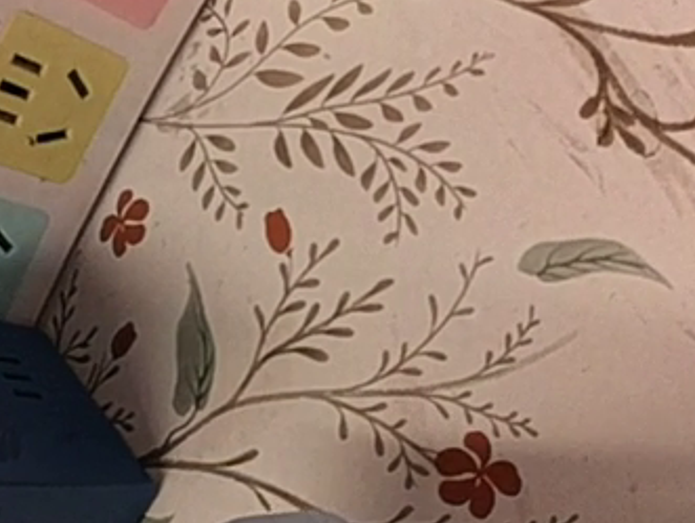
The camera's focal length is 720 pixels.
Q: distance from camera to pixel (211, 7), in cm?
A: approximately 17.0 centimeters
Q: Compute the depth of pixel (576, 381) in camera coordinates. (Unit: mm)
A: approximately 108 millimeters
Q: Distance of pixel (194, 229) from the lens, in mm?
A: approximately 157 millimeters
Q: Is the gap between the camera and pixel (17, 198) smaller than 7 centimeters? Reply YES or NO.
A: NO
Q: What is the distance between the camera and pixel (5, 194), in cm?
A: approximately 15.2 centimeters
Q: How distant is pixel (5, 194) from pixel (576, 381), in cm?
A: approximately 12.8 centimeters
